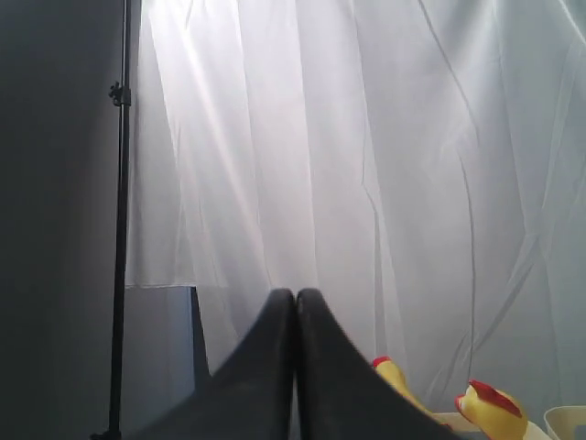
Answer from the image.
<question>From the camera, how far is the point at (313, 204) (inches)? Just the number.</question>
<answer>34.7</answer>
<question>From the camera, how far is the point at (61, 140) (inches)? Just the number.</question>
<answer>42.3</answer>
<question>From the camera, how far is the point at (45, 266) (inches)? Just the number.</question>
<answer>45.2</answer>
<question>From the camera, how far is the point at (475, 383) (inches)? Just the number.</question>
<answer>15.2</answer>
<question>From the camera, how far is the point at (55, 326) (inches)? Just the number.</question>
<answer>45.3</answer>
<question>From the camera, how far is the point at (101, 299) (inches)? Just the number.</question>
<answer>44.3</answer>
